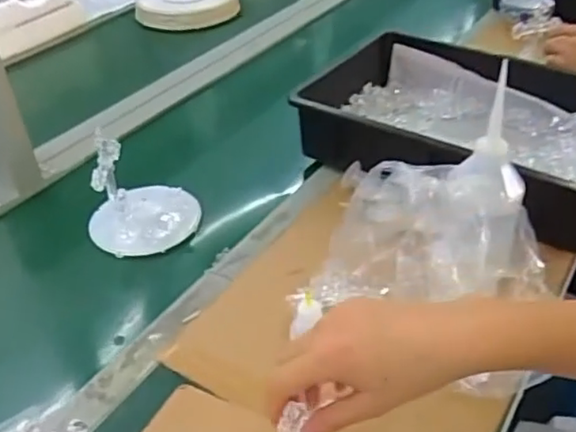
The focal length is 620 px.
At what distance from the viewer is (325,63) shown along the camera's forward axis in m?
1.296

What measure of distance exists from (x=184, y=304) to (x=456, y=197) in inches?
11.27

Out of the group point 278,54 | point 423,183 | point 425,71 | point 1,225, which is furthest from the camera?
point 278,54

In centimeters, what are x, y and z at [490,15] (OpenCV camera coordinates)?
(39.3, -38.8, 119.1)

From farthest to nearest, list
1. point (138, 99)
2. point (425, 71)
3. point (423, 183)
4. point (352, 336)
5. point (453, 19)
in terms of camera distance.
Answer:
point (453, 19)
point (138, 99)
point (425, 71)
point (423, 183)
point (352, 336)

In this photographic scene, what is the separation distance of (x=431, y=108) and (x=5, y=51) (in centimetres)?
82.0

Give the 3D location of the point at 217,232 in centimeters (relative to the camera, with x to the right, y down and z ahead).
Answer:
(-11.2, 2.6, 99.1)

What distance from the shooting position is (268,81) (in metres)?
1.164

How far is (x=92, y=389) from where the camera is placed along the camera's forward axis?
564mm

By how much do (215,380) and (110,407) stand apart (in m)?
0.094

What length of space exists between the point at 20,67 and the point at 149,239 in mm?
705

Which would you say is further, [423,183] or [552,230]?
[552,230]

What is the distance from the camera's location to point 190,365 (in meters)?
0.572

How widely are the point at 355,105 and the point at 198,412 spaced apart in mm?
507

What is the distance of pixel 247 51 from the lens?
3.907 feet

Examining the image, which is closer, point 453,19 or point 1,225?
point 1,225

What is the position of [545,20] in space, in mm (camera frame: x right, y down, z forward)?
(390, -296, 930)

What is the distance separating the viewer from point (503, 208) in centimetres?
57.5

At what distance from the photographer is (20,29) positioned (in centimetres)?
118.6

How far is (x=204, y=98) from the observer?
3.443 ft

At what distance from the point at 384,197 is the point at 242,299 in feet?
0.589

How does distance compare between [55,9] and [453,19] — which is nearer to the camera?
[55,9]

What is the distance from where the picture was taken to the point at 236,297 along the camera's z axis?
634 mm
